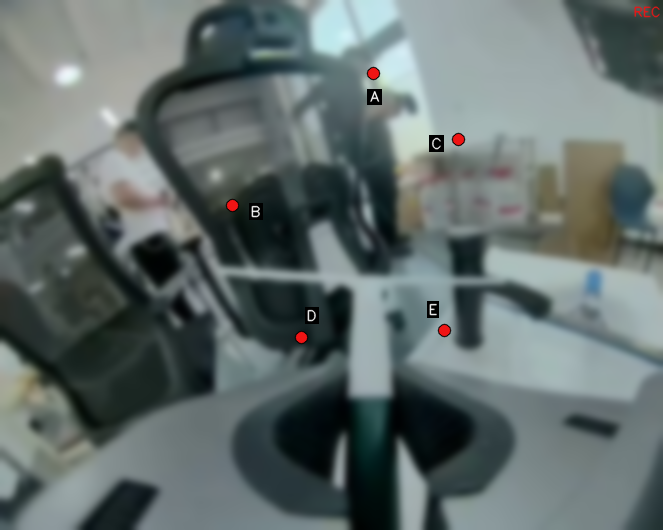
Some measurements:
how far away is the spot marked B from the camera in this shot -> Roughly 41.7 centimetres.
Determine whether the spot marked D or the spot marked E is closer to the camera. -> The spot marked E.
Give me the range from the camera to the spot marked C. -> Roughly 187.2 centimetres.
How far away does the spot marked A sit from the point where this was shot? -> Roughly 241.6 centimetres.
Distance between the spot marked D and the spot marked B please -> Roughly 35.2 centimetres.
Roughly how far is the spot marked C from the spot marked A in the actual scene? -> Roughly 182.8 centimetres.
